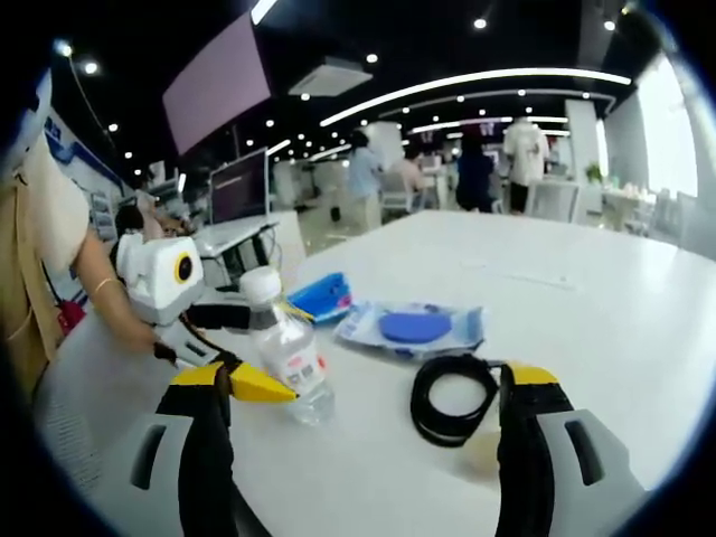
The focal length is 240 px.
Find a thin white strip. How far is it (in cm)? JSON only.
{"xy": [359, 109], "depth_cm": 434.2}
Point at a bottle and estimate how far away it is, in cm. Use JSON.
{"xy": [284, 338], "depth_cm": 16.9}
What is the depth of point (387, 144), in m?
4.759
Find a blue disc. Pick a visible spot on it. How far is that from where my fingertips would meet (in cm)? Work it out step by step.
Where the fingertips would meet: pixel (382, 360), depth ≈ 12.8 cm
Blue disc: pixel (398, 327), depth ≈ 33.9 cm
Forward = object depth - fingertip depth = 33.9 - 12.8 = 21.1 cm
Right of the fingertips ≈ 4.1 cm
Down from the fingertips ≈ 3.8 cm
Total distance = √(forward² + right² + down²) = √(21.1² + 4.1² + 3.8²) = 21.8 cm
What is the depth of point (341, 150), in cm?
506.7
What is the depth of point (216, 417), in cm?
6.1
